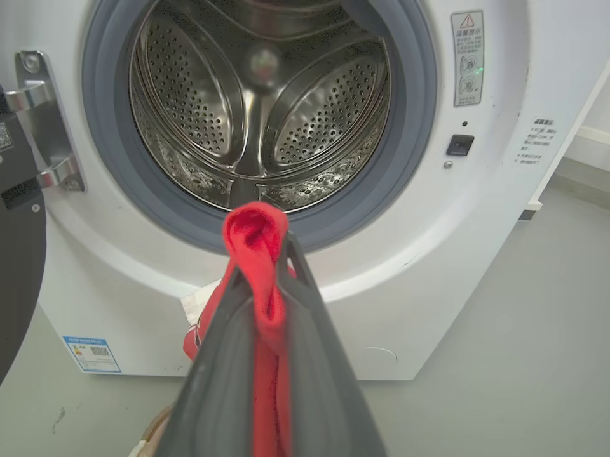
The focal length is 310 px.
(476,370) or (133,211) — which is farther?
(476,370)

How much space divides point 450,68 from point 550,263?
94.4 centimetres

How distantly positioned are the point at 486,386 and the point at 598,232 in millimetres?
889

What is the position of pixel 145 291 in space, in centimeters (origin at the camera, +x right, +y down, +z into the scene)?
(-21.0, 8.4, 39.7)

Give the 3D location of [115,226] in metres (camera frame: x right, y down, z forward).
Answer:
(-0.228, -0.002, 0.357)

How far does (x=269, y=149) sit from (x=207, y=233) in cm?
38.3

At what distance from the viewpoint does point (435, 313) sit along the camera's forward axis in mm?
471

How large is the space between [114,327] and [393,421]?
49.3cm

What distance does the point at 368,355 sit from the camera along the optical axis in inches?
20.91

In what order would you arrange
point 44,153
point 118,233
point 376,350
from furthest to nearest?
point 376,350, point 118,233, point 44,153

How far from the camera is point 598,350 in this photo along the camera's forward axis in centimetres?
73.6

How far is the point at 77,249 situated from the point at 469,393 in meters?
0.707

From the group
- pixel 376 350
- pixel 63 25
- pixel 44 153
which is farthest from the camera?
pixel 376 350

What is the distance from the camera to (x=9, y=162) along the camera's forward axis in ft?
0.772

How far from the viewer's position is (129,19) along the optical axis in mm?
236

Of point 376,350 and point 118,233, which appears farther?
point 376,350

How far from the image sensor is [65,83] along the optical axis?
10.21 inches

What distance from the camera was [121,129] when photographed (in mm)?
301

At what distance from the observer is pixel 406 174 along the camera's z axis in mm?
346

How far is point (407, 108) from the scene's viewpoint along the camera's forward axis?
30.2 centimetres

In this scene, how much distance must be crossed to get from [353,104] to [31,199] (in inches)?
23.28

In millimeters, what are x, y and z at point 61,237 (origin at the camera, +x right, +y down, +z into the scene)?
(-282, 10, 336)

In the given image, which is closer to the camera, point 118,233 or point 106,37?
point 106,37
